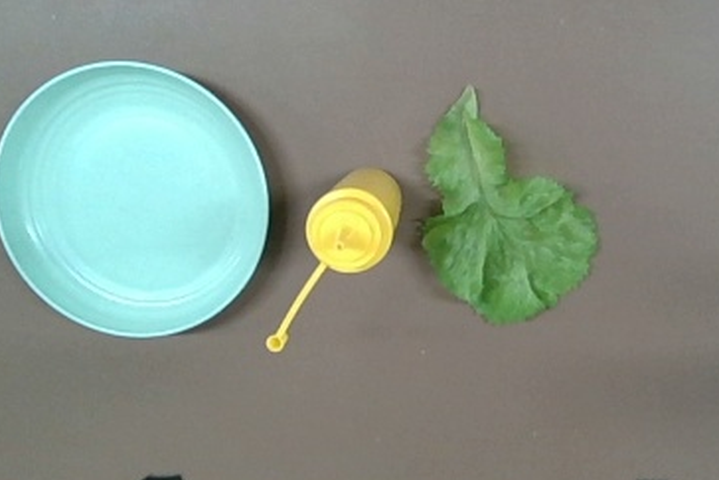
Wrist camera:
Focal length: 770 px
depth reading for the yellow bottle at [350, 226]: 41.0 centimetres
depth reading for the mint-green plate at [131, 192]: 55.9 centimetres
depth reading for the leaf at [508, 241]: 55.3 centimetres
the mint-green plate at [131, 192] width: 19.8 centimetres
